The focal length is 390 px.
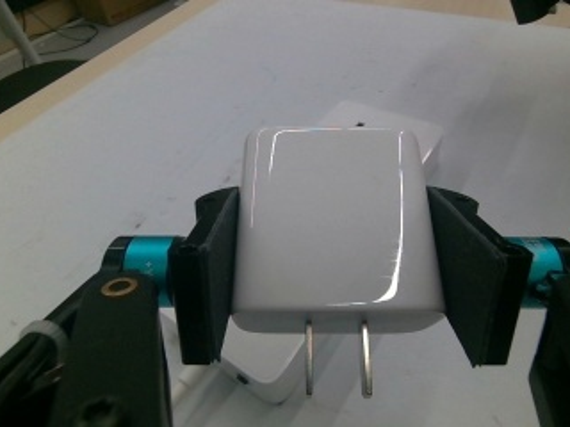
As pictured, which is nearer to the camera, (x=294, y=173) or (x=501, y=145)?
(x=294, y=173)

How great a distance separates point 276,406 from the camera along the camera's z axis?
19.4cm

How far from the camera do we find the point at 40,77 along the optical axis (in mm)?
961

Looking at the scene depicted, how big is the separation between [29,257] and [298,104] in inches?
10.01

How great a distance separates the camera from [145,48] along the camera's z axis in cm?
49.2

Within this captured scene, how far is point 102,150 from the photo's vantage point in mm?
354

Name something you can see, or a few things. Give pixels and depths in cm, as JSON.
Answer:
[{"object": "glossy white charger", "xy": [333, 232], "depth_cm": 8.1}]

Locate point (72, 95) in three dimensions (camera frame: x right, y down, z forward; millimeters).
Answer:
(-236, -131, 434)

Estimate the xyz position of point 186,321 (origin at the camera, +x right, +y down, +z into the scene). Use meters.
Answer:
(-0.017, 0.019, 0.068)

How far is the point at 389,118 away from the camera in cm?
29.2

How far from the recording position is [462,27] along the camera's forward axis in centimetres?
44.2

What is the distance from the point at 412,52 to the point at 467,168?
0.616 feet

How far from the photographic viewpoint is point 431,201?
0.279ft

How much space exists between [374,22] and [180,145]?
0.299 m

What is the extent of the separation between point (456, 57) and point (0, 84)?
3.512ft

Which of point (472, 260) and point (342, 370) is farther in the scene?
point (342, 370)

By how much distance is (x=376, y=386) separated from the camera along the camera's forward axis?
19.5cm

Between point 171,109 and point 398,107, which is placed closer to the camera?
point 398,107
